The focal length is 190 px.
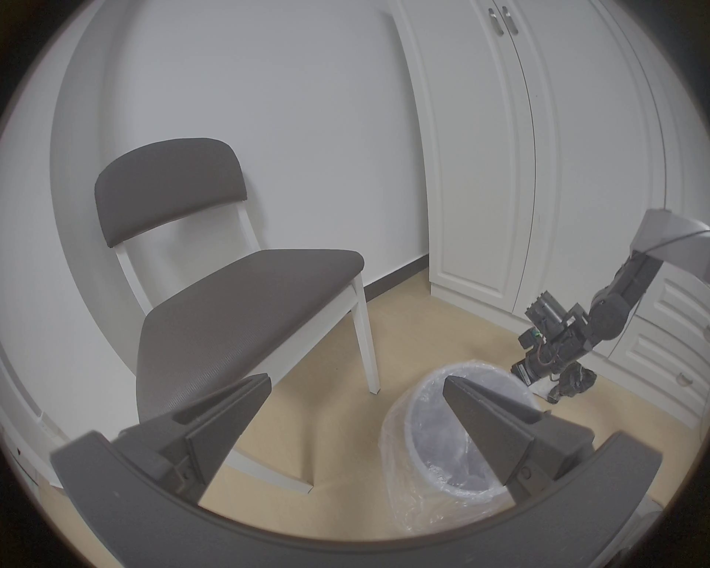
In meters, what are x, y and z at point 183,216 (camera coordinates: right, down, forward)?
(-0.413, -0.167, 0.349)

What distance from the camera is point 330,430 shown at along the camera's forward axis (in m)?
0.451

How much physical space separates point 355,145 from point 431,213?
42.0 centimetres

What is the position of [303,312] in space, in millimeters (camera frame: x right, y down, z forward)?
(-62, 33, 226)

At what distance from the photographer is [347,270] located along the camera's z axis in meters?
0.299

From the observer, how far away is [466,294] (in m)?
0.737

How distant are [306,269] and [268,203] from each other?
420 mm

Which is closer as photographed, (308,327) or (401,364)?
(308,327)

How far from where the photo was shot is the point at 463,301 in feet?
2.541

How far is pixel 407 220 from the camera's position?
3.195 feet

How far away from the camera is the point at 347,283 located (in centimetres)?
29.9

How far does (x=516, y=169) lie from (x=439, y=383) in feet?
1.991

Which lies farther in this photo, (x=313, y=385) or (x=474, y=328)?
(x=474, y=328)

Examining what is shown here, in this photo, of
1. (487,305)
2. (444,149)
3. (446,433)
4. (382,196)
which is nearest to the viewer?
(446,433)

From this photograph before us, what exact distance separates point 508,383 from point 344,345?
1.894 feet

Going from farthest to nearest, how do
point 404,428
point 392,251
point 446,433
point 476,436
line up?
point 392,251
point 446,433
point 404,428
point 476,436

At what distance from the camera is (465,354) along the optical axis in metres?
0.592

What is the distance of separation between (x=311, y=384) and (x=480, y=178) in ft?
2.897

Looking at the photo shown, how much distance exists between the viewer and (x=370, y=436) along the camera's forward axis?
423 millimetres

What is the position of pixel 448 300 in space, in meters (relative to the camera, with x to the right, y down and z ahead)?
(0.445, 0.069, 0.853)

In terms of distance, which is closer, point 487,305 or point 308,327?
point 308,327

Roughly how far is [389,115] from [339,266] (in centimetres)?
87.0

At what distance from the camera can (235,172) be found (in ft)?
1.399
